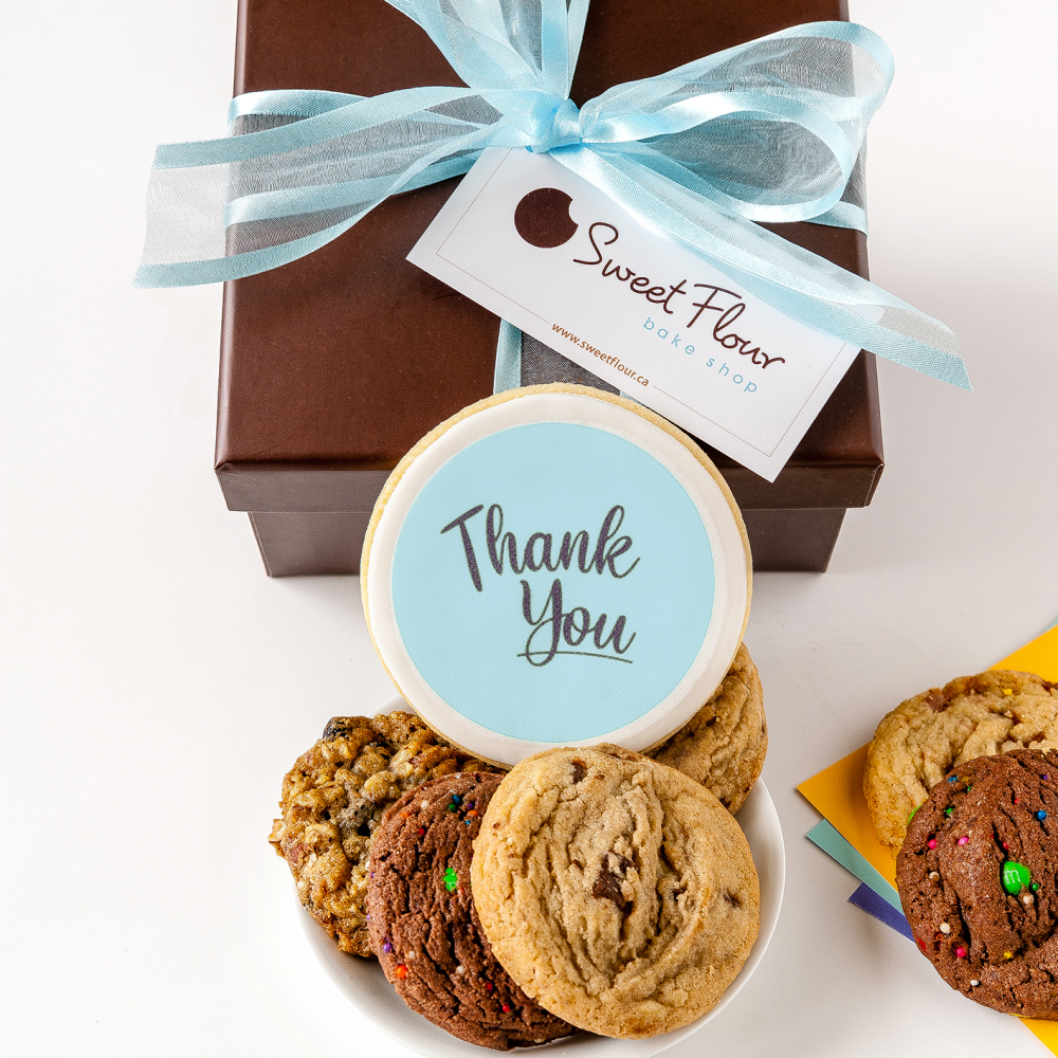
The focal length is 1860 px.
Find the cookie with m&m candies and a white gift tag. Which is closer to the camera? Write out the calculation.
Cookie with m&m candies: at (445, 919), depth ≈ 36.1 cm
White gift tag: at (633, 307), depth ≈ 42.6 cm
Comparison: 36.1 < 42.6
Answer: cookie with m&m candies
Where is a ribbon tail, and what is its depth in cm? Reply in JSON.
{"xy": [778, 268], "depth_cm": 41.6}
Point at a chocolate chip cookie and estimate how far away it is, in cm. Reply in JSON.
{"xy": [615, 890], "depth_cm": 35.6}
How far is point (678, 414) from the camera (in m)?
0.419
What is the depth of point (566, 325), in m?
0.426
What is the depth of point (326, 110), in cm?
44.2
